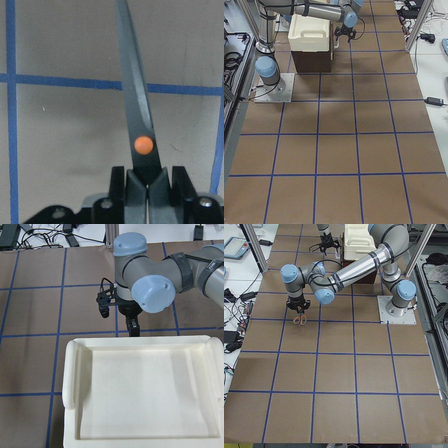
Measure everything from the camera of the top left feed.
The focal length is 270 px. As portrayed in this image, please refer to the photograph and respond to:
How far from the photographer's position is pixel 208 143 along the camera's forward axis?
0.309 meters

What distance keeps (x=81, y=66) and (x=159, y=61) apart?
3.48 inches

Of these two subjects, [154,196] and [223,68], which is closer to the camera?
[154,196]

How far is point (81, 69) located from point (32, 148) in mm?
110

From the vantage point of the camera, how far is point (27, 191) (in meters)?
0.330

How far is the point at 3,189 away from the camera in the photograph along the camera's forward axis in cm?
33.2

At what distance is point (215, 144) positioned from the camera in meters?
0.309

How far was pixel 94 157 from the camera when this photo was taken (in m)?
0.318

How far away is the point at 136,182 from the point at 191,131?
0.188m

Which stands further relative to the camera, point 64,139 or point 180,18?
point 64,139

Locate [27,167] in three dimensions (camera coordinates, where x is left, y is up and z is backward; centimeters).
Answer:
(10.1, -6.7, -32.6)

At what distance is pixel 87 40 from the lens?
304mm

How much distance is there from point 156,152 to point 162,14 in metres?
0.203

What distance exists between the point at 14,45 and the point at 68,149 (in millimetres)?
134

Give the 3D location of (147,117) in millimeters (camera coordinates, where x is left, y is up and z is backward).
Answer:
(-19, -3, -143)

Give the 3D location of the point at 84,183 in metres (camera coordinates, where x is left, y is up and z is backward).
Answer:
(0.032, -0.087, -0.322)

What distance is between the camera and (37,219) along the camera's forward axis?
100 mm

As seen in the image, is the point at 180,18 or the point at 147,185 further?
the point at 180,18

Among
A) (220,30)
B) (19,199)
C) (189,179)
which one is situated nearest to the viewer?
(189,179)

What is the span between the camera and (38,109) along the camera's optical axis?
316mm

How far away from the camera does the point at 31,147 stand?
32.2cm

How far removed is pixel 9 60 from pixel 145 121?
22.6 centimetres

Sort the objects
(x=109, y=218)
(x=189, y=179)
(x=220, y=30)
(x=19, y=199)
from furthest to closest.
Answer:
1. (x=19, y=199)
2. (x=220, y=30)
3. (x=189, y=179)
4. (x=109, y=218)
